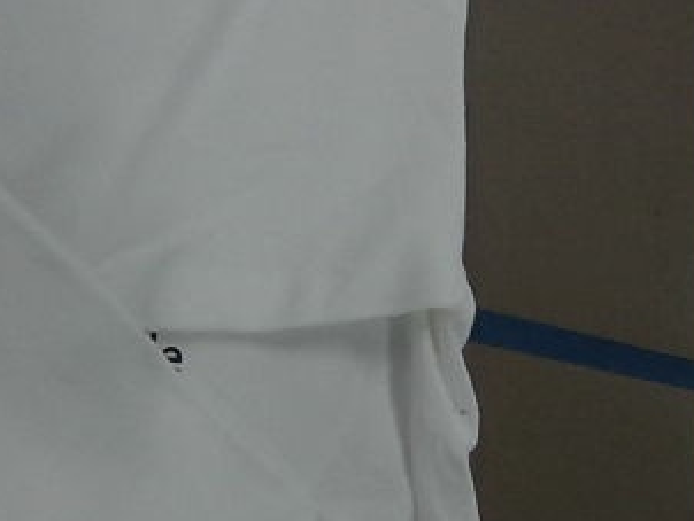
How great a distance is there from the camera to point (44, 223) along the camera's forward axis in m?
0.232

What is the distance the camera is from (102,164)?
241 mm

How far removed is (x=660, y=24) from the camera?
14.42 inches

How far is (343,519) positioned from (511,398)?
2.65 inches

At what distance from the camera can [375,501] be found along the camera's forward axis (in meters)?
0.273

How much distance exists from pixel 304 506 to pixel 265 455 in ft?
0.054

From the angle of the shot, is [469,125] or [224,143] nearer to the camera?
[224,143]

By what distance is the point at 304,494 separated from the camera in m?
0.262

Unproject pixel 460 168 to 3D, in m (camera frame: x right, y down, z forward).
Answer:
(0.031, -0.025, 0.292)

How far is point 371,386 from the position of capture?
0.276 m

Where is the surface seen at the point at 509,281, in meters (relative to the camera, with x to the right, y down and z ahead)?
(0.047, 0.006, 0.311)

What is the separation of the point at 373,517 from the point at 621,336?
0.111 m

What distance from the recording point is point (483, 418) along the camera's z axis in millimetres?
300

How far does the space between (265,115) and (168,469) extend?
0.088 metres

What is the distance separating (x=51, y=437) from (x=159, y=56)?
90 millimetres

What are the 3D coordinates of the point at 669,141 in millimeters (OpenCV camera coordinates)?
(111, -41, 361)

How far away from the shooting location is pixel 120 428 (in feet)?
0.780

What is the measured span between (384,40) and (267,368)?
95 mm

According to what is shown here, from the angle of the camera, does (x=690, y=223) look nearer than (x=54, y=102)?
No

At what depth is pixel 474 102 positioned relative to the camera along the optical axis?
312mm

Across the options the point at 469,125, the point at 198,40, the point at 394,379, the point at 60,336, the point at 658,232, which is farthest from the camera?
the point at 658,232

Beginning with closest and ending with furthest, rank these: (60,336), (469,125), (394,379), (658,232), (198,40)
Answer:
(60,336) → (198,40) → (394,379) → (469,125) → (658,232)

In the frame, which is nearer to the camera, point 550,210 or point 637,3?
point 550,210
